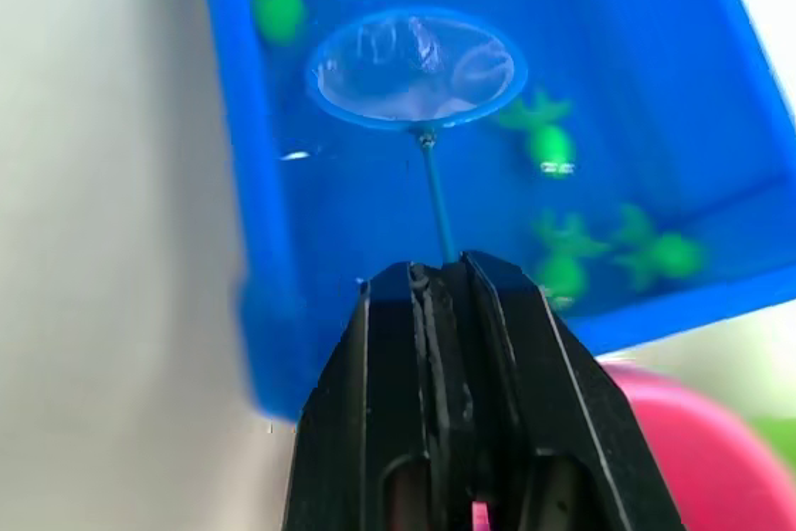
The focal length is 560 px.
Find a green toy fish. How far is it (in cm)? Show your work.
Pixel: (669, 256)
Edge pixels: (616, 236), (684, 278)
Span in the image = sqrt((684 - 616)^2 + (278 - 236)^2) = 80 px
Real span ≈ 3.2 cm
Distance = focal length * real span / span in the image = 560 * 3.2 / 80 = 22.4 cm
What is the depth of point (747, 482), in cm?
15.5
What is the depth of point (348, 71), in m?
0.188
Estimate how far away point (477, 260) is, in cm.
8.2
